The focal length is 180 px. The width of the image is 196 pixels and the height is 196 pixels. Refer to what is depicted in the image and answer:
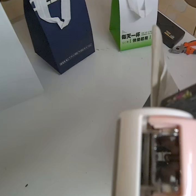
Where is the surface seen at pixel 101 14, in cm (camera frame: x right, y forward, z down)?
(1.9, 66.4, -27.0)

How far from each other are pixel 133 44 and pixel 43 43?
248mm

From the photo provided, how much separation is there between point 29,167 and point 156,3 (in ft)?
1.579

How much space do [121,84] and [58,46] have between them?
0.175m

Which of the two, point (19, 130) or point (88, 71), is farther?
point (88, 71)

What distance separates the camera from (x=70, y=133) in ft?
1.500

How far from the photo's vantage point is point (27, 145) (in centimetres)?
44.7

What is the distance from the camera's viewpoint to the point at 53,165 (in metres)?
0.424

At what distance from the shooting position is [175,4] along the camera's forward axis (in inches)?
27.64

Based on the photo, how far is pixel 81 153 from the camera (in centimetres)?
43.3

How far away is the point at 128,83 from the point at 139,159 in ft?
1.506

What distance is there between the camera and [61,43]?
1.578ft

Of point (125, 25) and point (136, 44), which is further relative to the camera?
point (136, 44)

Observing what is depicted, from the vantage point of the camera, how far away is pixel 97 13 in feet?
2.171

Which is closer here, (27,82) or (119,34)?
(27,82)

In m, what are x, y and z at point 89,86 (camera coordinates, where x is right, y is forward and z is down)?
(-0.017, 0.517, -0.027)

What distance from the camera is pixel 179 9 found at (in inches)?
27.45
